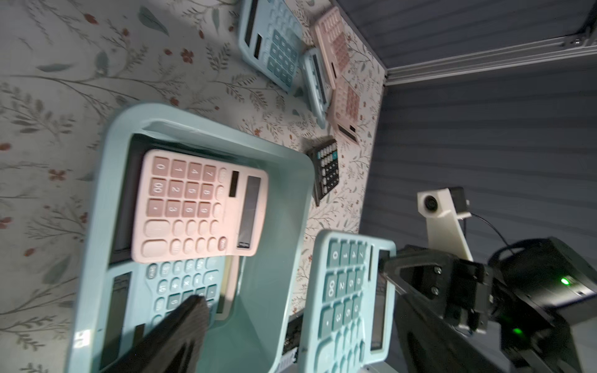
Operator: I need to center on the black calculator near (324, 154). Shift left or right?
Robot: right
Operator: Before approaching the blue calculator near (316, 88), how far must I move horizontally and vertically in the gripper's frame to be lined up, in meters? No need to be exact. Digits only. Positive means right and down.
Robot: [0.03, -0.07]
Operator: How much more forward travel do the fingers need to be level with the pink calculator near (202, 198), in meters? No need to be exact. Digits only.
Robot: 0.16
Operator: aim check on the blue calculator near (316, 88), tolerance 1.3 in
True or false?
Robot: False
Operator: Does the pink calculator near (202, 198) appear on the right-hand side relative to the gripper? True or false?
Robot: False
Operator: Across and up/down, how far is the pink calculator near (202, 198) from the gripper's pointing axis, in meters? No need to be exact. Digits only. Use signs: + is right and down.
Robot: [-0.12, 0.04]
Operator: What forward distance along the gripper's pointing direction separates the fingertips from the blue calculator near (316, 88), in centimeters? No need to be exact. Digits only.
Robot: 33
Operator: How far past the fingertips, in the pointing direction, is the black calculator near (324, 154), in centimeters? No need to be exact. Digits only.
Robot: 41
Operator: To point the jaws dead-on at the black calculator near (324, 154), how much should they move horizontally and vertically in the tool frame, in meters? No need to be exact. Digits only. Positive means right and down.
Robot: [0.06, 0.07]
